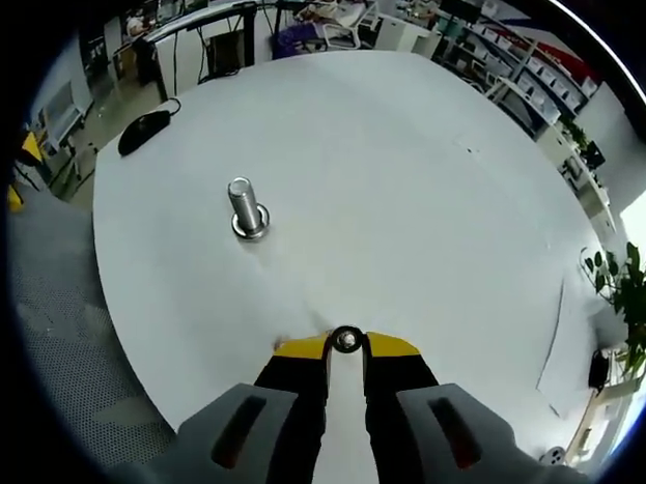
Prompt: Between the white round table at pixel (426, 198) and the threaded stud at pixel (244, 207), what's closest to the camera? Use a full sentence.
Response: Out of the white round table at pixel (426, 198) and the threaded stud at pixel (244, 207), closest to the camera is the threaded stud.

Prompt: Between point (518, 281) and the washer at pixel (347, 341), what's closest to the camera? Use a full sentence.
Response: Out of point (518, 281) and the washer at pixel (347, 341), closest to the camera is the washer at pixel (347, 341).

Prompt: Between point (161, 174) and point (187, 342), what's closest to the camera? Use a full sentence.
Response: Out of point (161, 174) and point (187, 342), closest to the camera is point (187, 342).

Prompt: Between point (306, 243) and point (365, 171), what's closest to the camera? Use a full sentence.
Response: Out of point (306, 243) and point (365, 171), closest to the camera is point (306, 243).

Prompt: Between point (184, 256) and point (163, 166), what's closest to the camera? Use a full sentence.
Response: Out of point (184, 256) and point (163, 166), closest to the camera is point (184, 256).

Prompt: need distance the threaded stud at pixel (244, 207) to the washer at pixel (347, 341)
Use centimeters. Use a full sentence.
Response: The segment joining the threaded stud at pixel (244, 207) and the washer at pixel (347, 341) has a length of 12 centimetres.

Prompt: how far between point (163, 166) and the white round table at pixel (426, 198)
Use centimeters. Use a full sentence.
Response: Point (163, 166) and the white round table at pixel (426, 198) are 36 centimetres apart.

